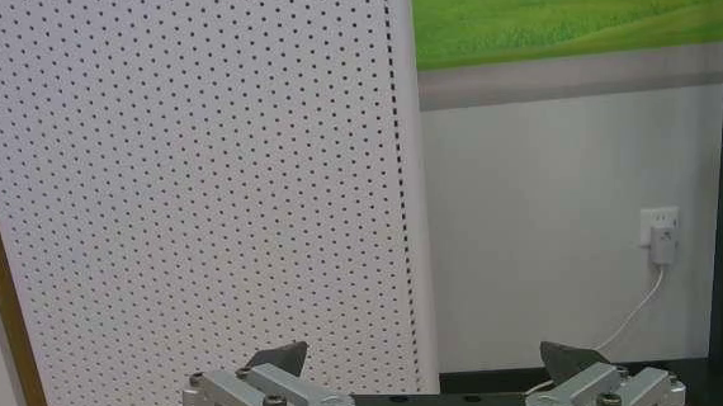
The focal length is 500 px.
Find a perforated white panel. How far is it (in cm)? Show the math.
Pixel: (207, 179)
Opposite edges: (2, 236), (419, 206)
Apparent span = √((419 - 2)² + (236 - 206)²) = 418 px
Physical span ≈ 53.4 cm
Depth = focal length × physical span / apparent span = 500 × 53.4 / 418 = 63.9 cm
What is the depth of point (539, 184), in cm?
110.7
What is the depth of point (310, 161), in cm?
59.7
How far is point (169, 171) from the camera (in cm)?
60.6
